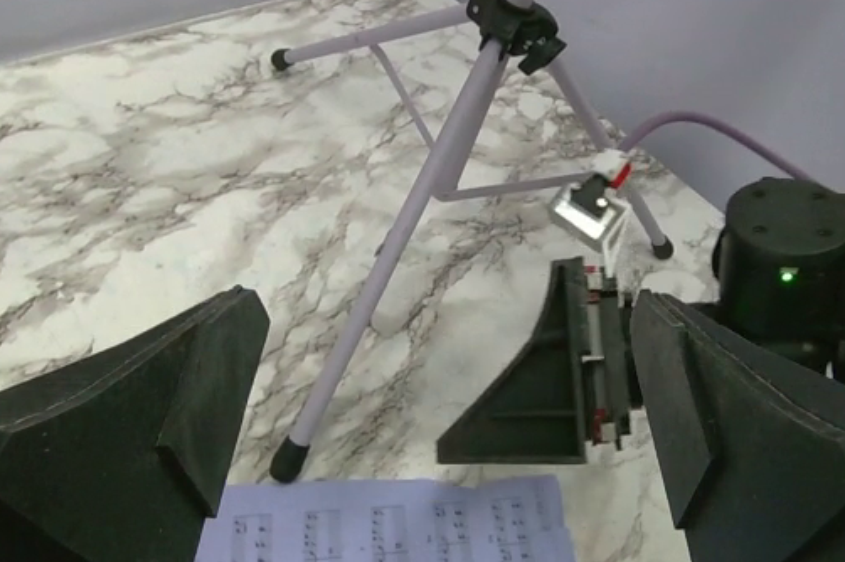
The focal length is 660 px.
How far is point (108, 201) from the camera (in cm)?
51.2
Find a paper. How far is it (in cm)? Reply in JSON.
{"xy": [325, 549], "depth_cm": 39.9}
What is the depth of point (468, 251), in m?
0.59
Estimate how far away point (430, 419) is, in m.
0.48
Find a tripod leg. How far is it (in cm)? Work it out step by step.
Position in the image: (487, 73)
Opposite edges: (281, 479), (500, 49)
Apparent span = sqrt((500 - 281)^2 + (479 - 49)^2) = 483 px
Actual span: about 30.4 cm
Distance = focal length * actual span / apparent span = 660 * 30.4 / 483 = 41.5 cm
